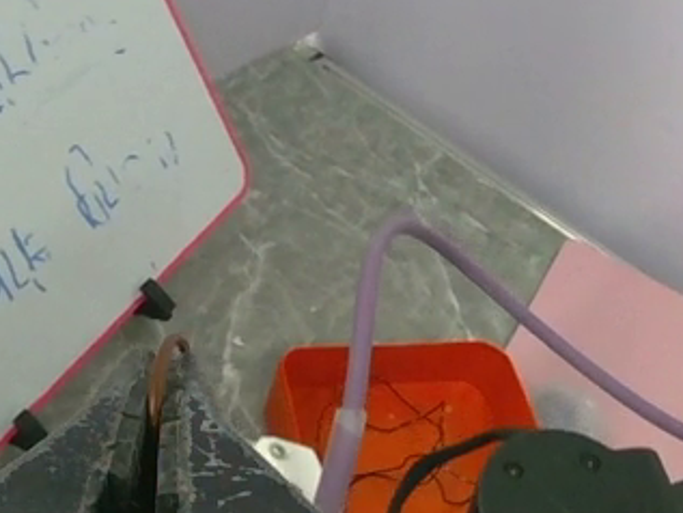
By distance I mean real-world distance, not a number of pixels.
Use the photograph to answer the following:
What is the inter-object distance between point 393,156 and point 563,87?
17.3 centimetres

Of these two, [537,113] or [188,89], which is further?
[537,113]

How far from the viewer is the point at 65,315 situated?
66.3 centimetres

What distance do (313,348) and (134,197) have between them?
182mm

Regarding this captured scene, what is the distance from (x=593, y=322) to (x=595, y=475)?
1.810 feet

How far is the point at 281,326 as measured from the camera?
2.563ft

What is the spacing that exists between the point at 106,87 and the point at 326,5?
0.429m

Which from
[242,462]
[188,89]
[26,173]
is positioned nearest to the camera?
[242,462]

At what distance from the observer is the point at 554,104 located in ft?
3.097

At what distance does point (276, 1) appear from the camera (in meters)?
0.982

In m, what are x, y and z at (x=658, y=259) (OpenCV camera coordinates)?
(0.302, 0.003, 0.956)

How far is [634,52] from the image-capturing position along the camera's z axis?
86.8 cm

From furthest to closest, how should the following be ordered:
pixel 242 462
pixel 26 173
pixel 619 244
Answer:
1. pixel 619 244
2. pixel 26 173
3. pixel 242 462

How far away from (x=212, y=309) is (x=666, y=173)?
0.442m

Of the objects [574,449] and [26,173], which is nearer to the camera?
[574,449]

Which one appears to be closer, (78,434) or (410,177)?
(78,434)

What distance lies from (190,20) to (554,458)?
66.1 centimetres

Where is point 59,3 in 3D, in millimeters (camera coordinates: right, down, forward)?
(-206, -185, 657)

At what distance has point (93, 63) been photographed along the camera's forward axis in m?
0.682

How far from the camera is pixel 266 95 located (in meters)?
0.978

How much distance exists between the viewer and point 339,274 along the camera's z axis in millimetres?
834

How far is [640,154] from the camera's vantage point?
91.4 cm

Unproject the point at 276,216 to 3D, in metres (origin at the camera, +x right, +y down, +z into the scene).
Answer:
(-0.062, -0.037, 0.865)
